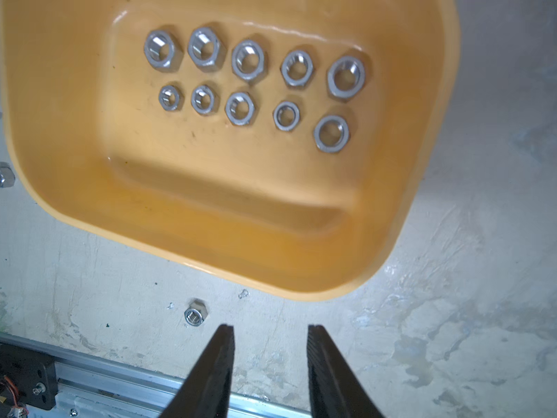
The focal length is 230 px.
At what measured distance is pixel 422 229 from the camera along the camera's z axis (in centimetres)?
18.2

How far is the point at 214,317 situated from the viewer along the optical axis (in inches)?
9.05

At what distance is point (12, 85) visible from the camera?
0.14 metres

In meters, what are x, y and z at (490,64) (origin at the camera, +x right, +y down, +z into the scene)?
(0.135, -0.086, 0.154)

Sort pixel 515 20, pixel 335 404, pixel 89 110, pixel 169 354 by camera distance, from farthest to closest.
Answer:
pixel 169 354 → pixel 89 110 → pixel 515 20 → pixel 335 404

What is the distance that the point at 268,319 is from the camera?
22.0 centimetres

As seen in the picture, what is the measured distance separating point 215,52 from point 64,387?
406mm

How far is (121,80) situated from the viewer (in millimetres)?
195

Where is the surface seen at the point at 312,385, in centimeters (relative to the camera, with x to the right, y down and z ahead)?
(1.2, 6.0, 8.6)

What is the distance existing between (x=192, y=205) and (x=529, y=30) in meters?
0.25

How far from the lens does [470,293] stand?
7.33 inches

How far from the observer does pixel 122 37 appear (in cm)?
18.8

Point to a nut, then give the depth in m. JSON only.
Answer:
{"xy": [196, 314], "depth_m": 0.227}

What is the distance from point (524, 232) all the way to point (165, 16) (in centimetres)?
30.4

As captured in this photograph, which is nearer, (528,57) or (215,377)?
(215,377)

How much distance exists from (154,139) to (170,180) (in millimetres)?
36

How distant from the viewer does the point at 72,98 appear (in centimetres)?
17.6
